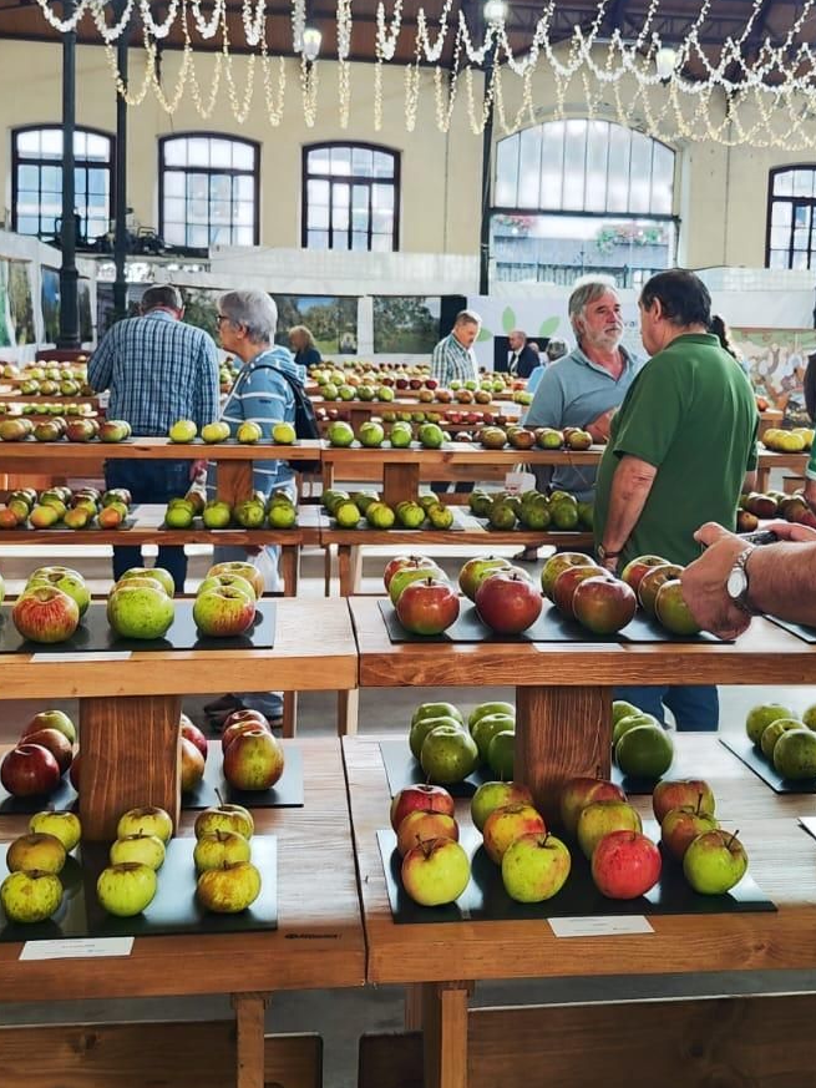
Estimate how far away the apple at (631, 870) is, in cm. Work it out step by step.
Edges: (591, 864), (662, 864)
Real size ≈ 10.4 cm
Size in the image = 662 − 591 = 71 px
Focal length ≈ 1450 px
Distance = focal length × real size ÷ size in the image = 1450 × 10.4 ÷ 71 = 212.4 cm
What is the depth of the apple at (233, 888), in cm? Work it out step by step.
Edges: (195, 889), (261, 889)
Real size ≈ 9.4 cm
Size in the image = 261 − 195 = 66 px
Distance = focal length × real size ÷ size in the image = 1450 × 9.4 ÷ 66 = 206.5 cm
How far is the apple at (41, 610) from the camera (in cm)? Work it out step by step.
Edges: (11, 614), (80, 614)
Real size ≈ 10.6 cm
Size in the image = 80 − 11 = 69 px
Distance = focal length × real size ÷ size in the image = 1450 × 10.6 ÷ 69 = 222.8 cm
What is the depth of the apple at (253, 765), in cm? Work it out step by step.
Edges: (253, 730), (253, 793)
Real size ≈ 11.5 cm
Size in the image = 793 − 730 = 63 px
Distance = focal length × real size ÷ size in the image = 1450 × 11.5 ÷ 63 = 264.7 cm
